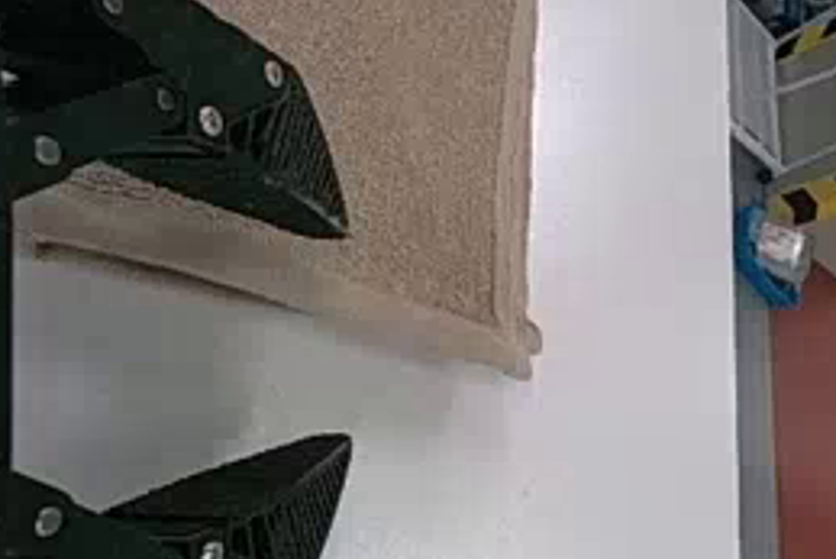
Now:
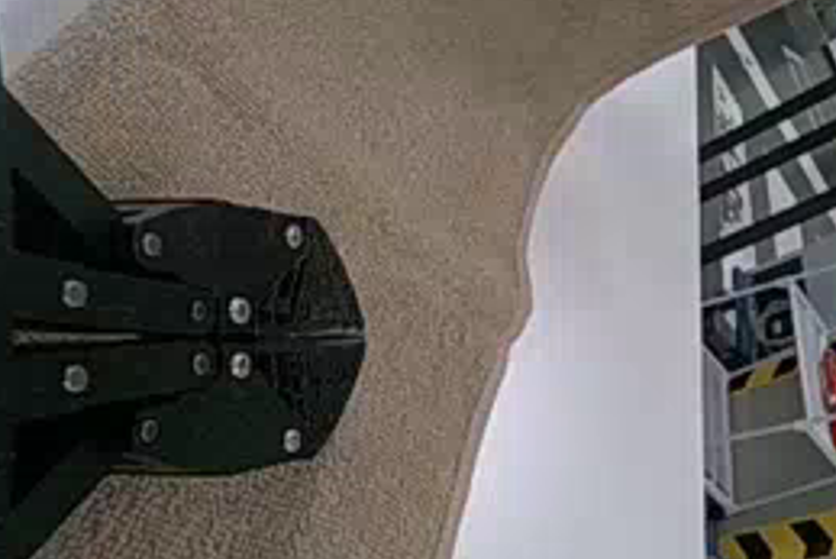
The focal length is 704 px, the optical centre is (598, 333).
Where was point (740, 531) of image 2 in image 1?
[788, 190]
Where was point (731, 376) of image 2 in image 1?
[778, 43]
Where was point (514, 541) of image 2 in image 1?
out of view
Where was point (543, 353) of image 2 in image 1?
out of view
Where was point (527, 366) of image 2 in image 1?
out of view
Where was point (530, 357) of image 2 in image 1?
out of view
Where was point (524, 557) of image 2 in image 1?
out of view
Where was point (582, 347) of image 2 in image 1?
out of view
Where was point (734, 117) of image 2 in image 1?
out of view
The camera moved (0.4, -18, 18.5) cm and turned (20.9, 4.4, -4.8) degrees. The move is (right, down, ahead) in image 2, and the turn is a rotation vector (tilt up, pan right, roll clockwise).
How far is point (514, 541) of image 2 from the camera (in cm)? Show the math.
In image 1: out of view, so can't triangulate
Estimated depth ~ 27.5 cm
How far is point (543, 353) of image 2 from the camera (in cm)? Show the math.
In image 1: out of view, so can't triangulate
Estimated depth ~ 33.5 cm
